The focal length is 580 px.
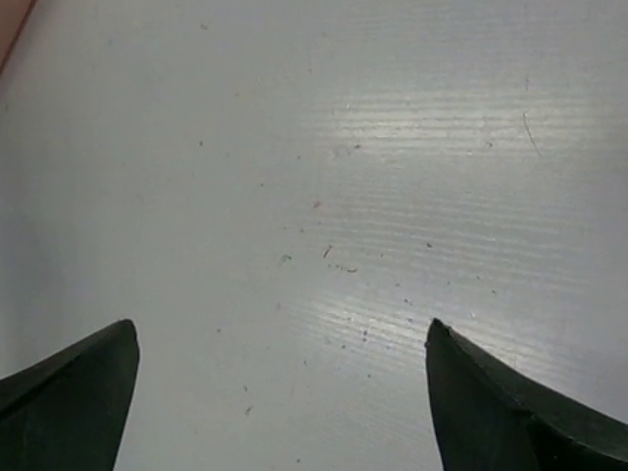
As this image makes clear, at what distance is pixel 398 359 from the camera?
0.308m

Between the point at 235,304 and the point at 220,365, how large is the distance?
46 millimetres

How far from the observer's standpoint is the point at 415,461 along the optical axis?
0.303 meters

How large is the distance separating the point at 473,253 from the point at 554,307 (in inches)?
1.75

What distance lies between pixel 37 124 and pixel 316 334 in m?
0.349

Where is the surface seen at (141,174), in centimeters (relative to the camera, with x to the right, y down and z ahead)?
(-12.9, -4.5, 43.4)

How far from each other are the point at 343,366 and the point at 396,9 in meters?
0.193

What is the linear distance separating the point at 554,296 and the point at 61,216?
0.414m

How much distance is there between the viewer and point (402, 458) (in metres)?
0.308

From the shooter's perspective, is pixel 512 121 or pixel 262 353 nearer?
pixel 512 121

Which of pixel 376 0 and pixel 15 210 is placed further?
pixel 15 210

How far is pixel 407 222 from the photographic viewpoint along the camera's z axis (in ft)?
0.990

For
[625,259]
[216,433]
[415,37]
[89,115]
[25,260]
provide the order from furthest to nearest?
1. [25,260]
2. [89,115]
3. [216,433]
4. [415,37]
5. [625,259]

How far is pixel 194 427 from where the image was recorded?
0.410m

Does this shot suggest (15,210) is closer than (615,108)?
No

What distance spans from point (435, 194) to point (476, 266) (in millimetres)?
41

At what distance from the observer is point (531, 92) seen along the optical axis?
10.31 inches

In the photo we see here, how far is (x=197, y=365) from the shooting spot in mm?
405

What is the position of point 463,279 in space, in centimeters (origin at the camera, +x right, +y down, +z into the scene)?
(7.3, 2.2, 28.4)

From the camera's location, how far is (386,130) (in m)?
0.306

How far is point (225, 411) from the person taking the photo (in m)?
0.390

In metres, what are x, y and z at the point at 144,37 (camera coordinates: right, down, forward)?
(-0.123, -0.143, 0.423)

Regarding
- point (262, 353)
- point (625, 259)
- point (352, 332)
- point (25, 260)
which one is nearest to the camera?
point (625, 259)
